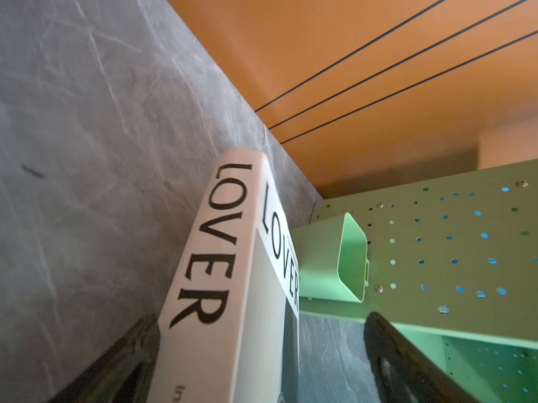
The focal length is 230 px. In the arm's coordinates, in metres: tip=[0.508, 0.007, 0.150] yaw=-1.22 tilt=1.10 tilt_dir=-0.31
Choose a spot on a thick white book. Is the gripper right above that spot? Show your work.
Thick white book: pixel (228, 323)
Spot straight below the gripper: (127, 305)
Error right in the picture ≈ -0.011 m (as if seen from straight overhead; perspective puts the point's pixel right of the landing spot)
Error up in the picture ≈ 0.002 m
Picture right, in the arm's axes = (cos(yaw), sin(yaw)) = (cos(-1.22), sin(-1.22)) = (0.344, -0.939)
Picture up, in the arm's axes = (-sin(yaw), cos(yaw)) = (0.939, 0.344)
Move = error right · picture right + error up · picture up = -0.011 · (0.344, -0.939) + 0.002 · (0.939, 0.344) = (-0.002, 0.011) m
New position = tip + move = (0.508, 0.007) + (-0.002, 0.011) = (0.506, 0.018) m
Distance to move = √((-0.002)² + 0.011²) = 0.011 m
Lined up (within 0.02 m)? 0.011 < 0.02, so yes
